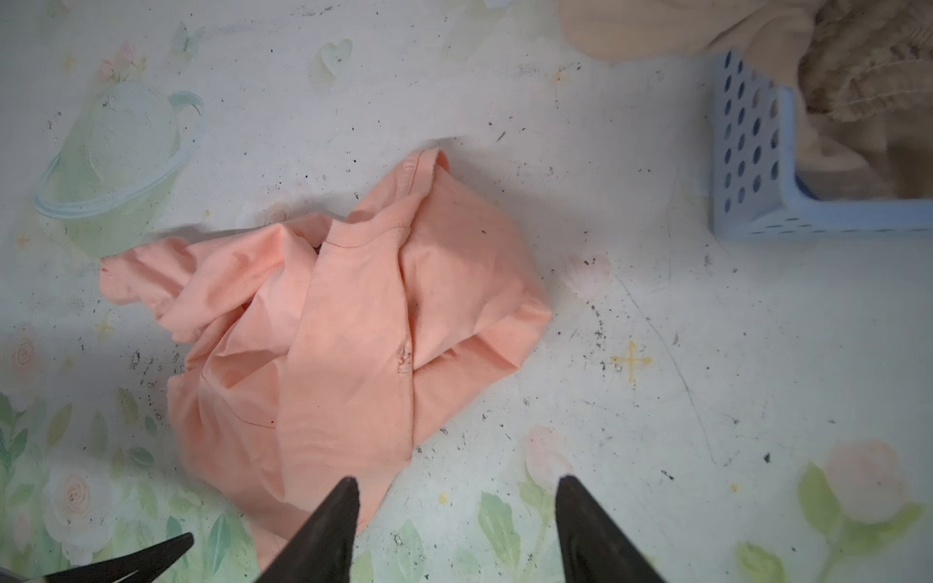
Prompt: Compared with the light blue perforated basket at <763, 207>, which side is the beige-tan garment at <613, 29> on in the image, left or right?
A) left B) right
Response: A) left

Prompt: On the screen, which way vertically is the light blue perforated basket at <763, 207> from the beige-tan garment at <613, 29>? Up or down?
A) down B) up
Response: A) down

